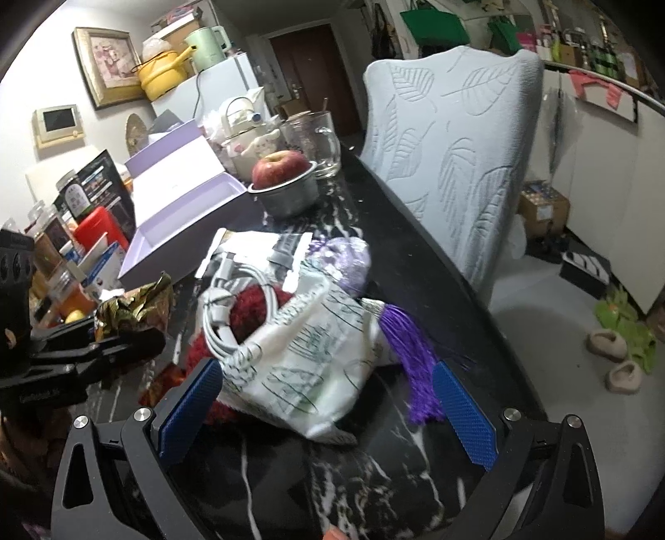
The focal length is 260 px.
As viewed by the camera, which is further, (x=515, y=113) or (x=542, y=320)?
(x=542, y=320)

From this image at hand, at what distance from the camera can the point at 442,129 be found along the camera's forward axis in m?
0.326

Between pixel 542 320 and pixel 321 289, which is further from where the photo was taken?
pixel 542 320

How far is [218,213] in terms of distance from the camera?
302 millimetres

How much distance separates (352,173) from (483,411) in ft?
1.323

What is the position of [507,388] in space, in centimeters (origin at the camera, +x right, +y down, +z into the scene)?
(11.0, 6.4, 11.8)

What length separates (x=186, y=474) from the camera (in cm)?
12.6

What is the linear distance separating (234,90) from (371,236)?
1118 millimetres

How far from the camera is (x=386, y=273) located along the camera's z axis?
216 millimetres

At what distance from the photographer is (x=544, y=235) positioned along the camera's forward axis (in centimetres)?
102.5

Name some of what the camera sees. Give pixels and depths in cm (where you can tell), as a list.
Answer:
- leaf-patterned chair (453,137): 30.4 cm
- lilac pouch (349,258): 17.5 cm
- purple tassel (412,353): 14.2 cm
- white patterned pouch (316,353): 12.2 cm
- coiled white cable (225,312)

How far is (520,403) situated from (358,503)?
0.109 meters

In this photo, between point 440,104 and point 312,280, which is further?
point 440,104

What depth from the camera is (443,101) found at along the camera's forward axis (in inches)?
12.13

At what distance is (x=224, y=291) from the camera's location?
0.167m

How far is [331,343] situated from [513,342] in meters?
1.026

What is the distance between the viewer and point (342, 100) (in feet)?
10.203

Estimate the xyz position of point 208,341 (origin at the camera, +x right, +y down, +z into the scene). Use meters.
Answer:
(-0.073, 0.036, 0.144)
